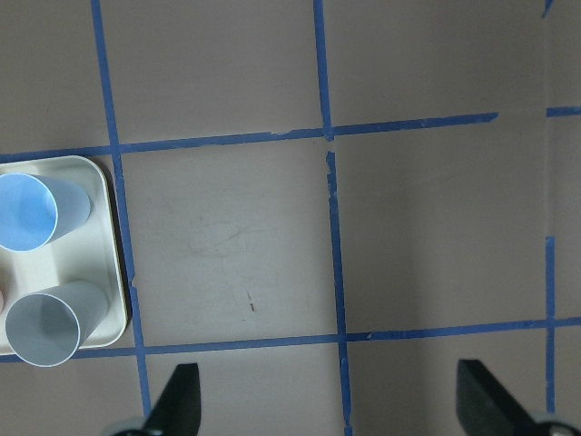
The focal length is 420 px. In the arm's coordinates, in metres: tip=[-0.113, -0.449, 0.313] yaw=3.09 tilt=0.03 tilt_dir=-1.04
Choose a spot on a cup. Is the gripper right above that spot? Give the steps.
Cup: pixel (43, 208)
Where the gripper would land: (311, 245)
Offset right in the image ≈ -0.305 m
Offset up in the image ≈ 0.047 m
Image right, in the arm's axes = (cos(yaw), sin(yaw)) = (cos(3.09), sin(3.09)) = (-0.999, 0.052)
Image up, in the arm's axes = (-sin(yaw), cos(yaw)) = (-0.052, -0.999)
Move = offset right · image right + offset up · image up = -0.305 · (-0.999, 0.052) + 0.047 · (-0.052, -0.999) = (0.302, -0.063) m
Target = tip + move = (-0.113, -0.449) + (0.302, -0.063) = (0.189, -0.512) m
Length of the move = √(0.302² + (-0.063)²) = 0.309 m
Lined up (within 0.02 m)? 0.309 ≥ 0.02, so no
